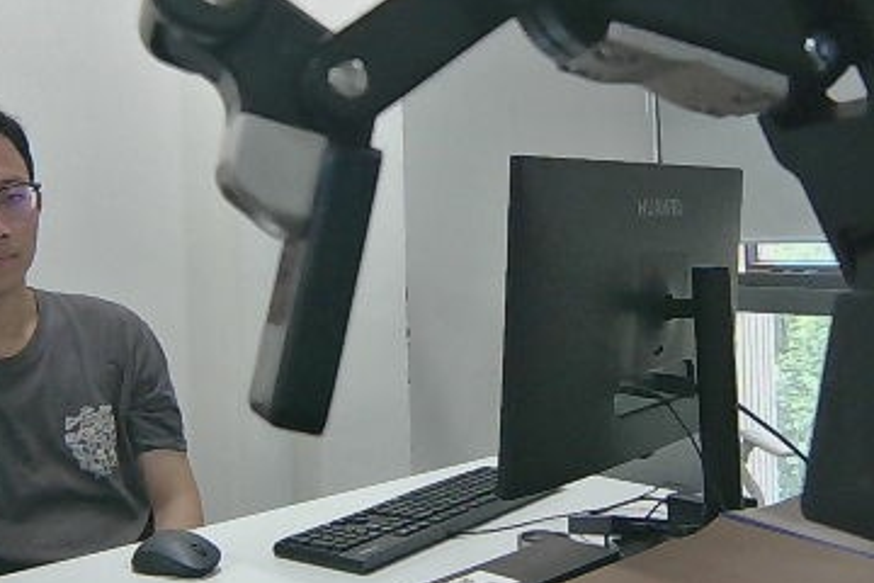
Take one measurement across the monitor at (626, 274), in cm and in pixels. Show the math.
Physical span ~ 32.0 cm
Opposite edges: (619, 466), (631, 162)
Apparent span = sqrt((631 - 619)**2 + (466 - 162)**2) = 304 px
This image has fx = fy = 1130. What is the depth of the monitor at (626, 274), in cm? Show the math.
Distance from the camera = focal length * physical span / apparent span = 1130 * 32.0 / 304 = 118.9 cm
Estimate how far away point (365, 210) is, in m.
0.144
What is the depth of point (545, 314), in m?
1.056
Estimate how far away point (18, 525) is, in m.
1.503
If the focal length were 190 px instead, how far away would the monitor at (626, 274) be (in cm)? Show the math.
Distance from the camera = focal length * physical span / apparent span = 190 * 32.0 / 304 = 20.0 cm
